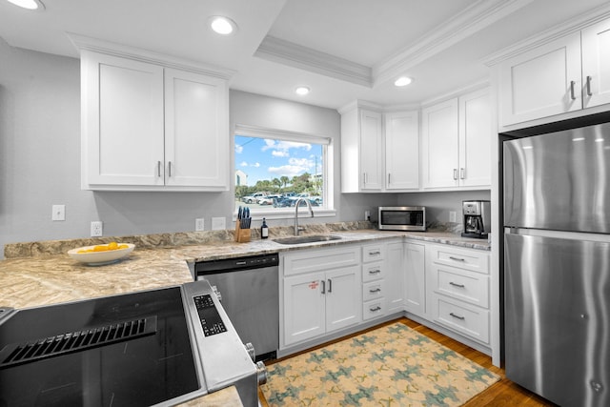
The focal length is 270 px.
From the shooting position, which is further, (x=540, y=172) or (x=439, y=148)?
(x=439, y=148)

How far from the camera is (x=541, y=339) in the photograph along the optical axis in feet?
5.50

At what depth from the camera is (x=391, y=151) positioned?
3.20 meters

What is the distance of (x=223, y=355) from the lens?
2.11ft

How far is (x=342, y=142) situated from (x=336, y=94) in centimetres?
63

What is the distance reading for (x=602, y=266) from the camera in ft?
4.71

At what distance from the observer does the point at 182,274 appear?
1.38 metres

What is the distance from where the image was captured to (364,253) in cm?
259

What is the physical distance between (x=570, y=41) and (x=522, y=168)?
80 cm

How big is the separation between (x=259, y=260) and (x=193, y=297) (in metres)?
1.04

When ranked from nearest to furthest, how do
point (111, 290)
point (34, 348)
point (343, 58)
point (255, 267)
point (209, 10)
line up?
1. point (34, 348)
2. point (111, 290)
3. point (209, 10)
4. point (255, 267)
5. point (343, 58)

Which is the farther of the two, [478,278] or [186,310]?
[478,278]

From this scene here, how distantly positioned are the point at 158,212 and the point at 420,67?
2.51 metres

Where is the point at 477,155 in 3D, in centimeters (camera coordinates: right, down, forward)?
(163, -45, 259)

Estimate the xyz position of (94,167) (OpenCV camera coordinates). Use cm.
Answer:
(-140, -24, 182)

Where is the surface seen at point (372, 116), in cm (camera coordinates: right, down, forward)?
(78, -101, 316)

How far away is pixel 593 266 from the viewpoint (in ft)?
4.81

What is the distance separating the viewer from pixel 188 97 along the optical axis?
209 cm

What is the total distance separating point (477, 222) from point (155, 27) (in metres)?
2.89

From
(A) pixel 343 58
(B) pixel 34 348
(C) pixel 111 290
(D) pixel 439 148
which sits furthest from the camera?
(D) pixel 439 148

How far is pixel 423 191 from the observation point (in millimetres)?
3062

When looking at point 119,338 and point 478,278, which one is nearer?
point 119,338

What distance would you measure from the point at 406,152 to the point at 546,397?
2.33m
